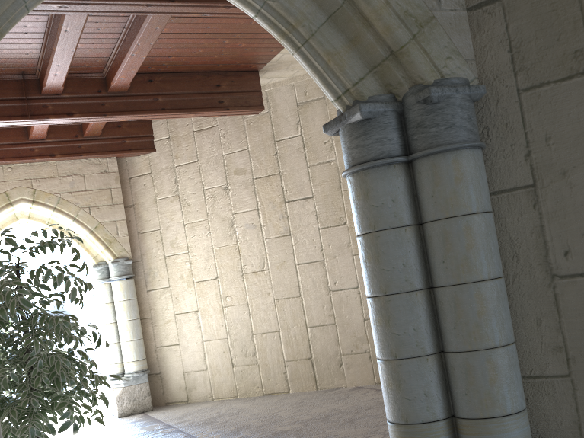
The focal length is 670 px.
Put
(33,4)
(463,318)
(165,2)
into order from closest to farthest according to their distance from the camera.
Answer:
(33,4), (463,318), (165,2)

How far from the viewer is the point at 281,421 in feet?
18.8

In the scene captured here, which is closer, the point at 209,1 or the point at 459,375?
the point at 459,375

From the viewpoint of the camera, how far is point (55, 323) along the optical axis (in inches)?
115

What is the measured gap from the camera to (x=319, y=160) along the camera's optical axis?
7.21 m

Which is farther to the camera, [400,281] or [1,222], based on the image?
[1,222]

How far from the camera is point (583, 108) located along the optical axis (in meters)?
2.36

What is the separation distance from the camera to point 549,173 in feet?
7.95

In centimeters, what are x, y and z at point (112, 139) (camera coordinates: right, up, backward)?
(-204, 91, -764)

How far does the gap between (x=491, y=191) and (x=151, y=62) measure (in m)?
4.33

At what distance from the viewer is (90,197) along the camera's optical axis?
24.8ft

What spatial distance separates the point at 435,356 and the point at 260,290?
16.6 ft

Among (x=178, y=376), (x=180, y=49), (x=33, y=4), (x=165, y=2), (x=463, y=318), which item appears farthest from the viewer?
(x=178, y=376)

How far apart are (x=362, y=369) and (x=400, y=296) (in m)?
4.76

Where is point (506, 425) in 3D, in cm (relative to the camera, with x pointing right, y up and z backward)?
(73, -70, -228)

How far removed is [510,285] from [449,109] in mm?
679

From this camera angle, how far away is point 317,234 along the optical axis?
23.6 feet

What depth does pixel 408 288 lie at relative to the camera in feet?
7.88

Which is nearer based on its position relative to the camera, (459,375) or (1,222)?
(459,375)

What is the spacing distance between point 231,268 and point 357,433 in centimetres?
302

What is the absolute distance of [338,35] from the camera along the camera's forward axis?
245cm

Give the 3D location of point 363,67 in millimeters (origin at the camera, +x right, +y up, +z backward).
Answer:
(254, 540, -2480)

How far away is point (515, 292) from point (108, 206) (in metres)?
5.92
